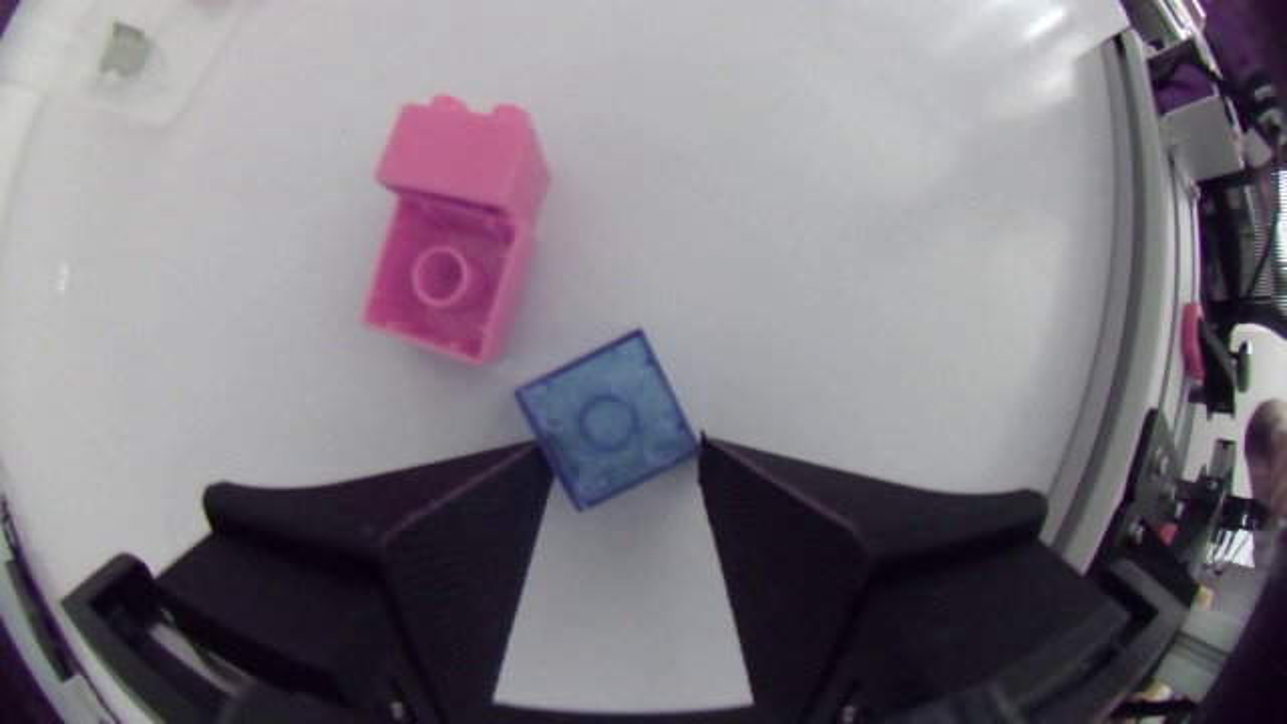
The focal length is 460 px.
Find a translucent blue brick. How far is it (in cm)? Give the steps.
Location: (600, 405)
Opposite edges: (545, 452), (671, 389)
Apparent size = sqrt((671 - 545)^2 + (452 - 389)^2) = 141 px
Physical size: about 3.1 cm
Depth = focal length * physical size / apparent size = 460 * 3.1 / 141 = 10.1 cm
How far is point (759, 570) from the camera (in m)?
0.064
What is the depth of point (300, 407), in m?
0.111
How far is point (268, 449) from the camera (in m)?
0.110
